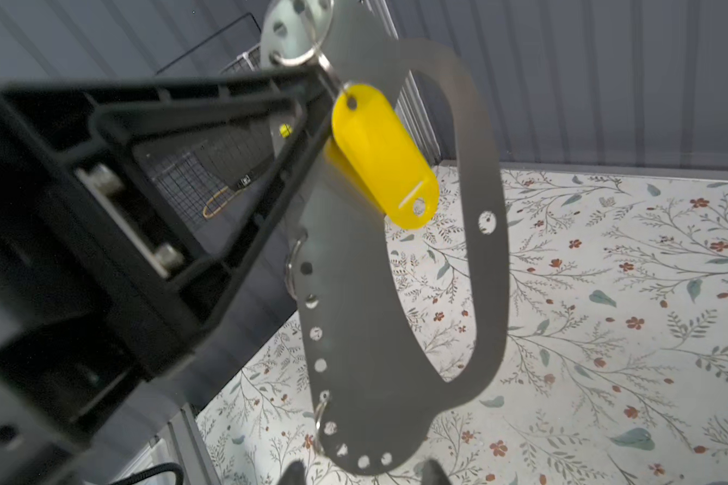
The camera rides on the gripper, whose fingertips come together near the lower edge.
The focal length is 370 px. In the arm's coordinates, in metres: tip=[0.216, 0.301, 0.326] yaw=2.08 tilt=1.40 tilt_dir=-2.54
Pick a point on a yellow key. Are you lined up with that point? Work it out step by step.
Yellow key: at (381, 156)
Spot straight below the gripper: below the image
Offset right in the image ~ 0.027 m
Offset up in the image ~ 0.078 m
Image right, in the arm's axes = (cos(yaw), sin(yaw)) = (cos(2.08), sin(2.08)) = (-0.487, 0.873)
Image up, in the arm's axes = (-sin(yaw), cos(yaw)) = (-0.873, -0.487)
Move = offset right * image right + offset up * image up = 0.027 * (-0.487, 0.873) + 0.078 * (-0.873, -0.487) = (-0.081, -0.014) m
New position = tip + move = (0.216, 0.301) + (-0.081, -0.014) = (0.135, 0.287) m
Length of the move = sqrt((-0.081)**2 + (-0.014)**2) = 0.082 m
Lined up (within 0.02 m)? 0.082 >= 0.02, so no
